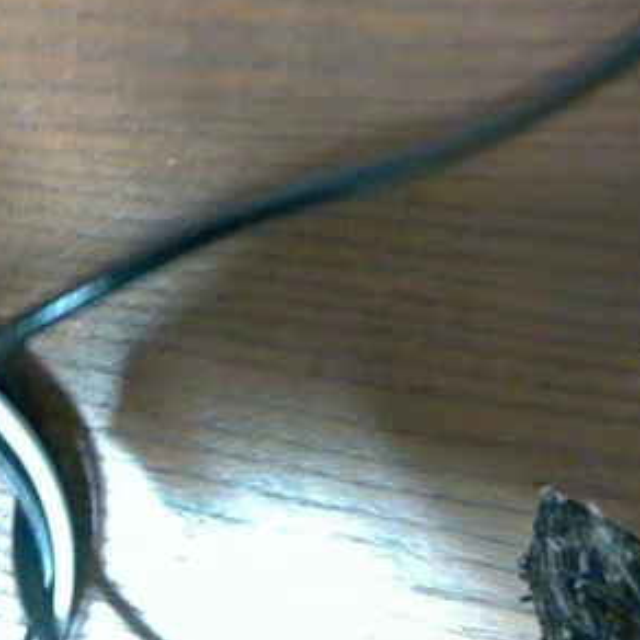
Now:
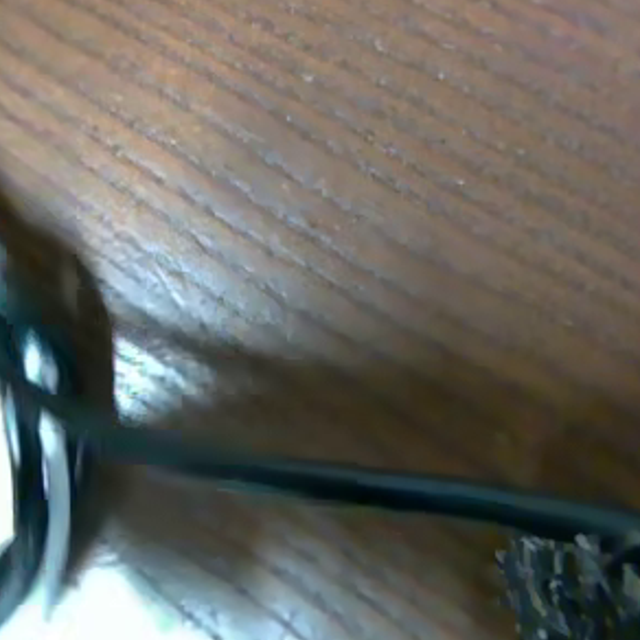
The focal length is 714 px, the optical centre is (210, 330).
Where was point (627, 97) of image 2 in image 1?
out of view
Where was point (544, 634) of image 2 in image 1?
on the gripper
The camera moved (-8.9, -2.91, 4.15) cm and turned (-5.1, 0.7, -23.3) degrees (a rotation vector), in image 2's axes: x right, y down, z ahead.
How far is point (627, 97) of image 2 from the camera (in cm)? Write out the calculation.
Same point in image 1: out of view, so can't triangulate
Estimated depth ~ 8.9 cm
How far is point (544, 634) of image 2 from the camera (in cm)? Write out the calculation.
Same point in image 1: it moves with the camera, so can't triangulate
Estimated depth ~ 8.7 cm
